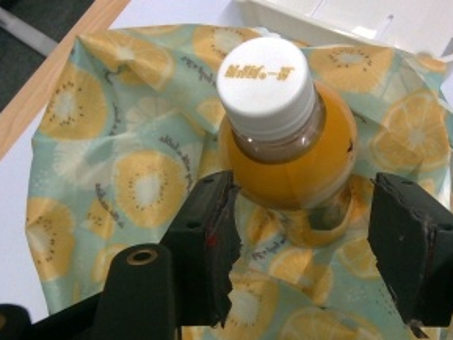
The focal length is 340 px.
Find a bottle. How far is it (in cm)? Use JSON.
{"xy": [287, 129], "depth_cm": 11.1}
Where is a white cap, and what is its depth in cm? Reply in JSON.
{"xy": [267, 93], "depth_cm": 10.2}
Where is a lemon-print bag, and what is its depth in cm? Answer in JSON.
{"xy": [126, 137], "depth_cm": 20.2}
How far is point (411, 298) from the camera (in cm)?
8.0
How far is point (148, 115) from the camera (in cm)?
21.7
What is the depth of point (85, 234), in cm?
21.1
